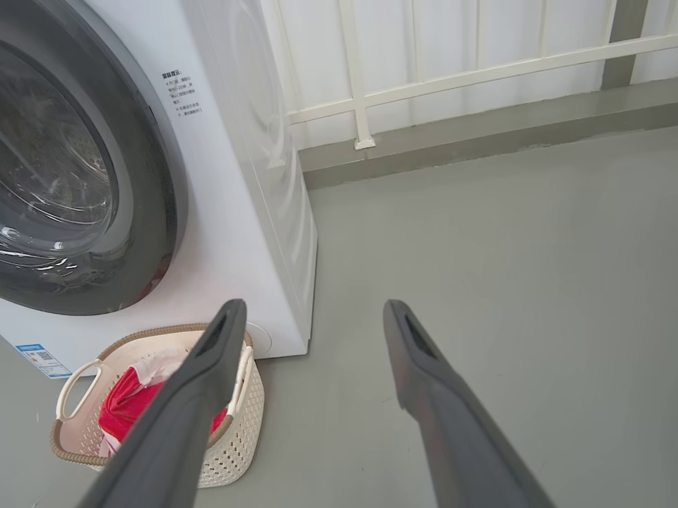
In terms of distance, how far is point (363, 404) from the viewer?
22.65 inches

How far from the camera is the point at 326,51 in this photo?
1275mm

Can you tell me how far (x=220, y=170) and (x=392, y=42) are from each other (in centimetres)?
109.8

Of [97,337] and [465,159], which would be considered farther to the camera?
[465,159]

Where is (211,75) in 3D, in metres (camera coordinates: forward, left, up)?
(0.394, 0.144, 0.202)

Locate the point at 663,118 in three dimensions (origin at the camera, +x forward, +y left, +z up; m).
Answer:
(1.232, -1.059, 0.442)

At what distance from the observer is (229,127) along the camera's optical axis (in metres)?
0.428

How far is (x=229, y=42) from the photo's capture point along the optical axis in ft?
1.573

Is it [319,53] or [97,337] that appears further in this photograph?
[319,53]

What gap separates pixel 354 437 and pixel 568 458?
290 millimetres

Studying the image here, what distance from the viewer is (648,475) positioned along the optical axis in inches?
17.00

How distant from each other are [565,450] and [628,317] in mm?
300

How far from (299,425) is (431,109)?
4.343ft

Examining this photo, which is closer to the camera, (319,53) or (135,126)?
(135,126)

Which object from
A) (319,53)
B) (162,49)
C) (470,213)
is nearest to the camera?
(162,49)

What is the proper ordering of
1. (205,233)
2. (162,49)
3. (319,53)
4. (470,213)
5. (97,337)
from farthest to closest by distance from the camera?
(319,53), (470,213), (97,337), (205,233), (162,49)

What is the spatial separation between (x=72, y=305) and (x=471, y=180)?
1.130m

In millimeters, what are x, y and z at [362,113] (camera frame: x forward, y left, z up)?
(1337, -81, 515)

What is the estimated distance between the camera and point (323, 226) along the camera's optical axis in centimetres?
111.8

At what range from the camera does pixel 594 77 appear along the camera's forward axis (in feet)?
4.631

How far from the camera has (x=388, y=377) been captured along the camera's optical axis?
613 mm

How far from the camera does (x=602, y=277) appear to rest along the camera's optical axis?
73.0 cm

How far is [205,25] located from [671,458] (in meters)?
0.777
